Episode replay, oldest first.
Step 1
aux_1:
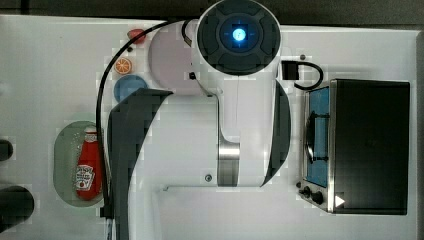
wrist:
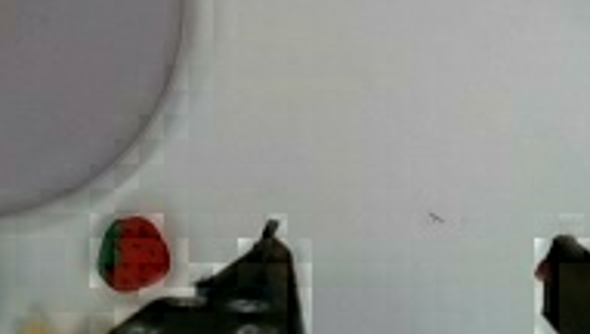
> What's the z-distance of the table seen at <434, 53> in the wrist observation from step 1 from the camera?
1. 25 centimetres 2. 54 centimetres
2. 54 centimetres
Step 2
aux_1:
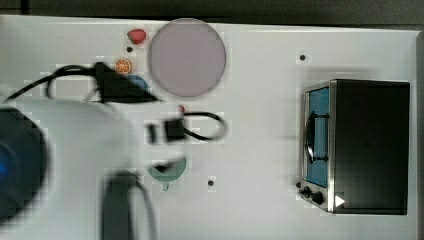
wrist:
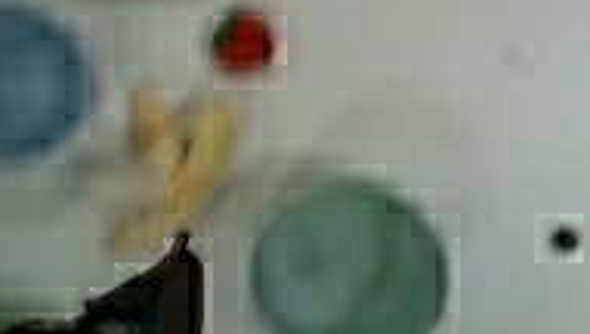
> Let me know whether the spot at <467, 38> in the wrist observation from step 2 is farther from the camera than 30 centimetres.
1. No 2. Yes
2. Yes
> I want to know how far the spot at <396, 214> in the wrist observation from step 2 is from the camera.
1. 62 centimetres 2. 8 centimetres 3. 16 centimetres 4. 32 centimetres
1. 62 centimetres
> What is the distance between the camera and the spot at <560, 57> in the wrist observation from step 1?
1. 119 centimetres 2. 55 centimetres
2. 55 centimetres
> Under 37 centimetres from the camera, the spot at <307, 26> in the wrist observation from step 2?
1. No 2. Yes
1. No
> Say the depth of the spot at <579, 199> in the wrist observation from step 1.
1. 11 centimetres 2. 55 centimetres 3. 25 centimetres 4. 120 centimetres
2. 55 centimetres
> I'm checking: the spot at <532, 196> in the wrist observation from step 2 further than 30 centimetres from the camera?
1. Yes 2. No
1. Yes
